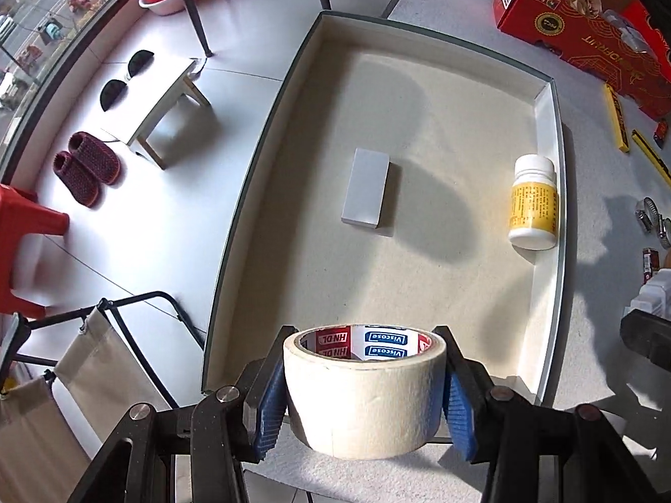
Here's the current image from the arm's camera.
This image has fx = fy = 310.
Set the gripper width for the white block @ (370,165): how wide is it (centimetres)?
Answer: 2.1 centimetres
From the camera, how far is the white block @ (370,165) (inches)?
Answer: 7.4 inches
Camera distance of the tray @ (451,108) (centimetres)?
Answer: 21.2 centimetres
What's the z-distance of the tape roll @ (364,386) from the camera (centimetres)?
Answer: 6.9 centimetres
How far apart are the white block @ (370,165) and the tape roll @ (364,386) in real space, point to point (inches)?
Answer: 5.8 inches
